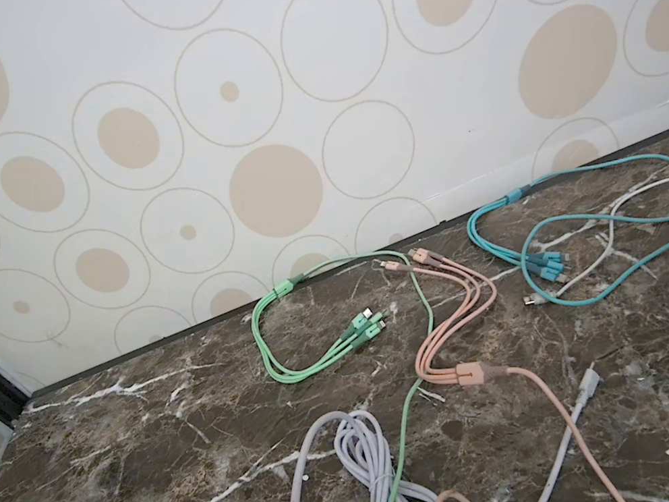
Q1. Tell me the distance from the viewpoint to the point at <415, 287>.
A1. 0.465 m

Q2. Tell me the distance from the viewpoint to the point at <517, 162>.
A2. 0.541 m

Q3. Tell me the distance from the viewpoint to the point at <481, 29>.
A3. 0.464 m

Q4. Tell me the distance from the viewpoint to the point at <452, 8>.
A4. 0.450 m

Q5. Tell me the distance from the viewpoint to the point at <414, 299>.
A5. 0.452 m

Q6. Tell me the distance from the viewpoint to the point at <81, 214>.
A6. 0.493 m

